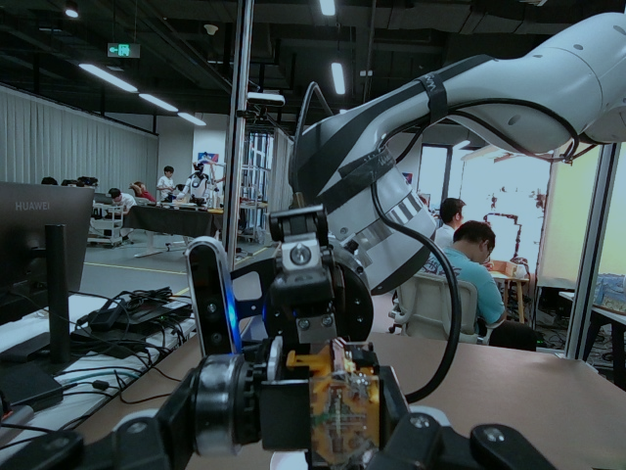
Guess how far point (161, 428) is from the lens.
5 inches.
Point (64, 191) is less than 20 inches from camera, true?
No.
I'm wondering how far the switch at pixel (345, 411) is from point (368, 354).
1 inch.
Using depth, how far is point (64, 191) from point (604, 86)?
46 inches.
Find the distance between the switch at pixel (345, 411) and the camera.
5 inches.
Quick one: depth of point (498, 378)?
42 inches.
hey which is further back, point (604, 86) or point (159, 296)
Point (159, 296).
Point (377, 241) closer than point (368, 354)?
No.
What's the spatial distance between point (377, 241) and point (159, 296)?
45 inches.
